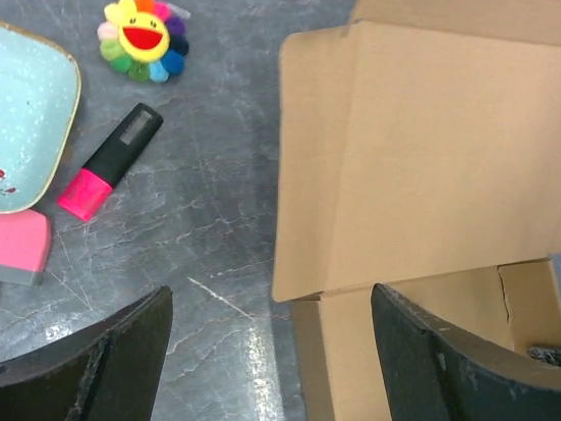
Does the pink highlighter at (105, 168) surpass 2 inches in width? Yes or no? no
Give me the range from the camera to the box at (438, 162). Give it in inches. 11.4
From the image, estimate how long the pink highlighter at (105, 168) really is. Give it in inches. 4.1
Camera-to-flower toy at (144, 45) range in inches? 12.7
